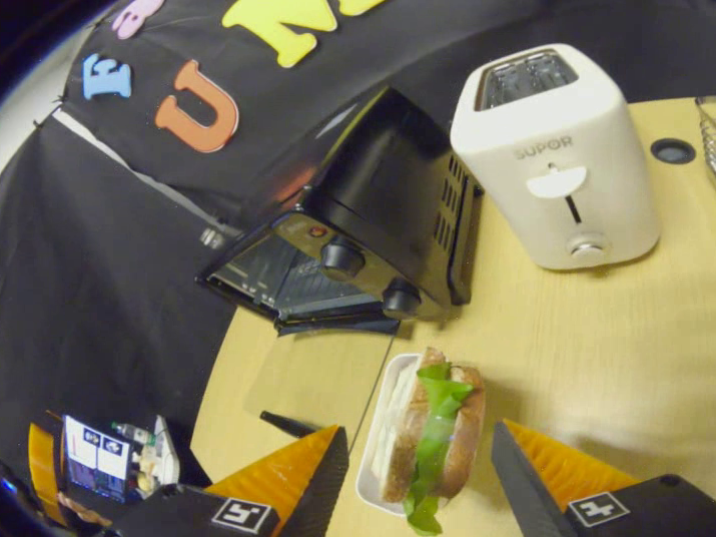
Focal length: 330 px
From the spot at pixel [223, 259], how far is the toaster at [557, 157]? (Unit: mm) No need to be exact. Number only.
344
Tell me the distance between the camera and the toaster at [557, 157]. (Unit: mm) No need to be exact. Number only.
159
Estimate how far from the lens the sandwich at [430, 427] is. (Unit: mm) No need to be exact. Number only.
129
Now find how far the spot at pixel [564, 503] is from the spot at pixel [433, 264]. (Unit: mm) No need to be exact. Number only.
236
Estimate the camera's range to the spot at pixel [491, 180]. (Unit: mm) No need to be exact. Number only.
197
What is the depth value of the spot at pixel [170, 193]? (Unit: mm) No need to be exact. Number only.
950
Where along the depth axis is the spot at pixel [256, 116], counting from the camera? (Unit: mm) No need to be exact. Number only.
687
